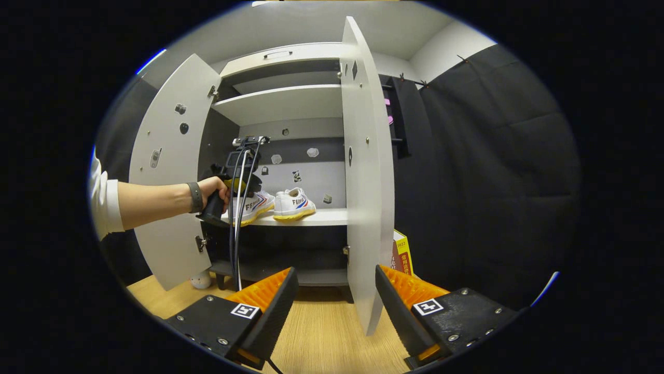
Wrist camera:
range to point (199, 241) = 0.371 m
range to point (321, 232) = 0.643 m
range to point (420, 164) = 0.851 m
range to point (355, 222) = 0.298 m
